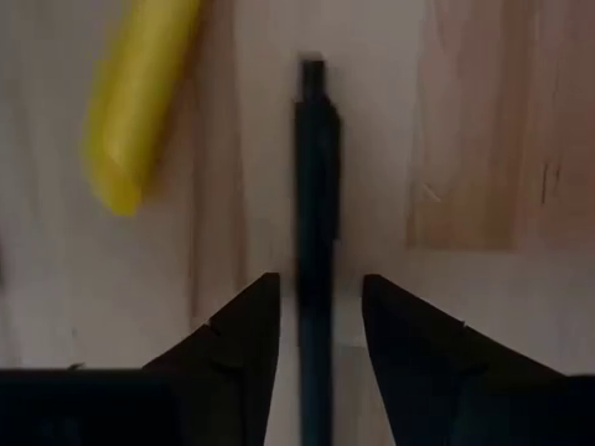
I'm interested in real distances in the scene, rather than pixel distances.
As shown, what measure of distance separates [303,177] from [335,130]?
14 millimetres

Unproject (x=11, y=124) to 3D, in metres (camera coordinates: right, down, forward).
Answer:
(-0.072, -0.025, 0.099)

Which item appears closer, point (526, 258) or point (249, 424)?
point (249, 424)

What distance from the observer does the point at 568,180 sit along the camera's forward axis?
10.2 centimetres

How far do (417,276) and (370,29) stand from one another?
0.064 m

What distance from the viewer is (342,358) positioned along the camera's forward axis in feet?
0.379

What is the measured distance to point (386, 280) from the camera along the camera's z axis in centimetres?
10.0

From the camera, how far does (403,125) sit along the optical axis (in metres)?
0.099

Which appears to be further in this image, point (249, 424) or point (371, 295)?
point (371, 295)

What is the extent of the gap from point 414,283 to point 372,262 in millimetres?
13

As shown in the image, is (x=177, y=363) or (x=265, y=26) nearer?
(x=177, y=363)

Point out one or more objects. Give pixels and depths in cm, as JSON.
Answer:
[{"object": "black pen", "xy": [315, 186], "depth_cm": 9.9}]

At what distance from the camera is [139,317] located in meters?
0.113

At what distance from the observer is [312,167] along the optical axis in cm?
9.8

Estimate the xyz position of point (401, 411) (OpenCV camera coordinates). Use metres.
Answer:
(0.021, 0.039, 0.082)

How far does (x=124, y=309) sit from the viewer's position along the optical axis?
0.368 ft

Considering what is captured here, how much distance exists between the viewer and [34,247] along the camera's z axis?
0.354ft

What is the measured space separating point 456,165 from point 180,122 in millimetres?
70
